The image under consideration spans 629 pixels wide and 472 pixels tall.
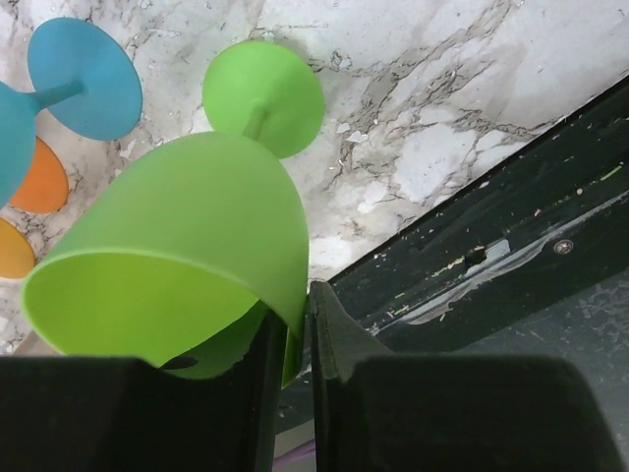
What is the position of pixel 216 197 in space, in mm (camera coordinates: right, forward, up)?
(-27, 102, 12)

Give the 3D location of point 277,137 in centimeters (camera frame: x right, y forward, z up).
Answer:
(-2.4, 23.3, 6.3)

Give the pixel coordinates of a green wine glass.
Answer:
(187, 226)

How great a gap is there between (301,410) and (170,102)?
33.1cm

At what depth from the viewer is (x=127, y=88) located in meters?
0.244

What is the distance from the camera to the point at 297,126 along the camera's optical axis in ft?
0.759

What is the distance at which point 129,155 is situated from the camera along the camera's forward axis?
0.273 m

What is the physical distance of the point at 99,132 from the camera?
0.864 ft

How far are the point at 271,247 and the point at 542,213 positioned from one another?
227 millimetres

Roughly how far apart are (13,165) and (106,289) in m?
0.090

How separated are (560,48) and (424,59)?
0.234 ft

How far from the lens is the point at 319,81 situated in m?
0.229

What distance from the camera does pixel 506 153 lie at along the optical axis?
0.785 ft

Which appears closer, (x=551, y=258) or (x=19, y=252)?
(x=551, y=258)

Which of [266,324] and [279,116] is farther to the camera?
[279,116]

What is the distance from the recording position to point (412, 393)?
3.2cm

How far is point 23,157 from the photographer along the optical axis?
0.171 metres

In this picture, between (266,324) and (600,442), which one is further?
(266,324)
